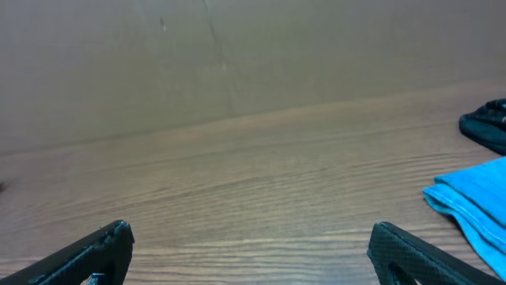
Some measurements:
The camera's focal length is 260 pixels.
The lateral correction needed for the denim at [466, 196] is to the right.
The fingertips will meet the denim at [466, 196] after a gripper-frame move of 22.7 cm to the right, 9.3 cm down and 14.9 cm forward.
